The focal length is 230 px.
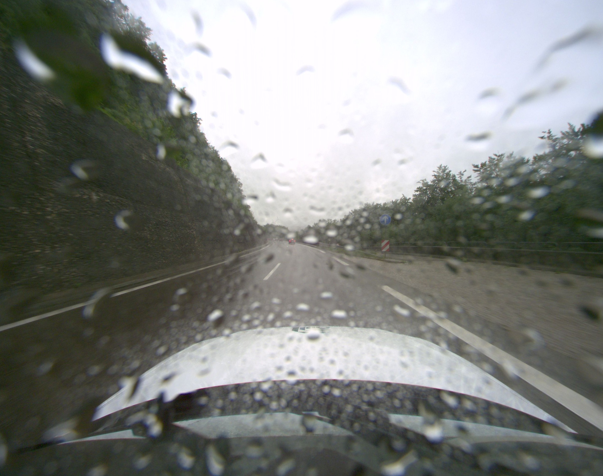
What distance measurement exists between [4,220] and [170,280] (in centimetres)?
448

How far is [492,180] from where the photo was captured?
28634 mm

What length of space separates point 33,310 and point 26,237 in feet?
7.27

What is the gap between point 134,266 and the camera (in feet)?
32.2

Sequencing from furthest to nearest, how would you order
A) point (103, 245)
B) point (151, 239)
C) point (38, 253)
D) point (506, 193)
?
1. point (506, 193)
2. point (151, 239)
3. point (103, 245)
4. point (38, 253)

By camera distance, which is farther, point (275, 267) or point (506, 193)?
point (506, 193)

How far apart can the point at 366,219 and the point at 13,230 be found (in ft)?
50.9

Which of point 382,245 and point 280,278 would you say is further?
point 382,245

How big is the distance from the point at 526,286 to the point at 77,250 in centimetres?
1404

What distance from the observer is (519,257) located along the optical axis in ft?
39.4

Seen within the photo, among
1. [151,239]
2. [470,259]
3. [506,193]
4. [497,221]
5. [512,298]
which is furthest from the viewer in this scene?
[506,193]

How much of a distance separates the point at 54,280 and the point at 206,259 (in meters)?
10.1

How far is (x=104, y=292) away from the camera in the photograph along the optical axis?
719 centimetres

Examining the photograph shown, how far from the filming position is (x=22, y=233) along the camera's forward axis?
6.25 metres

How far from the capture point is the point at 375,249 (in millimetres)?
15861

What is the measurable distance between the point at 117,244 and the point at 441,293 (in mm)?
11508

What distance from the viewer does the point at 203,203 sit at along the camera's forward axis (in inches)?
781

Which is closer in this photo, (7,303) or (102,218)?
(7,303)

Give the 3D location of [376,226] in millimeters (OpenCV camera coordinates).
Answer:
(5252, -763, 15942)

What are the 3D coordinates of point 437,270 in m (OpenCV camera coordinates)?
(6.23, 1.48, 10.35)

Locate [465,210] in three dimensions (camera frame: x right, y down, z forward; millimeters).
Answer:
(16156, -2678, 22284)

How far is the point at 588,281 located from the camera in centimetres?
736

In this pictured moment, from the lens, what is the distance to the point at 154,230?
12.0m
